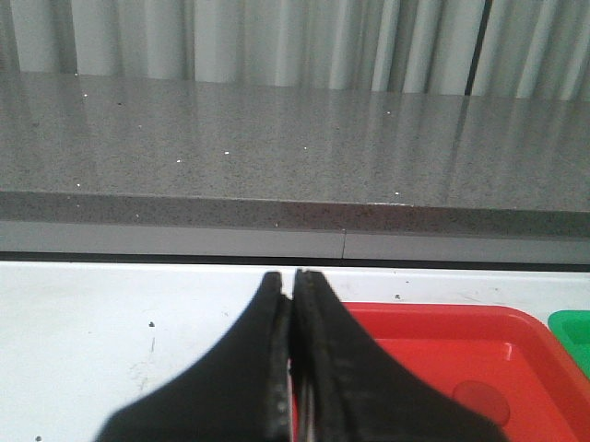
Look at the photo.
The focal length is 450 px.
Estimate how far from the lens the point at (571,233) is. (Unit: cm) 57.3 centimetres
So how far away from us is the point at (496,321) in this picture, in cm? 47.6 centimetres
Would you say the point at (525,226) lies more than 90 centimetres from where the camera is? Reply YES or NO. NO
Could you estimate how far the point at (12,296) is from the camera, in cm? 51.1 centimetres
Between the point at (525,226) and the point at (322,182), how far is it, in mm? 259 millimetres
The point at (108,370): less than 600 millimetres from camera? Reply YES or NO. YES
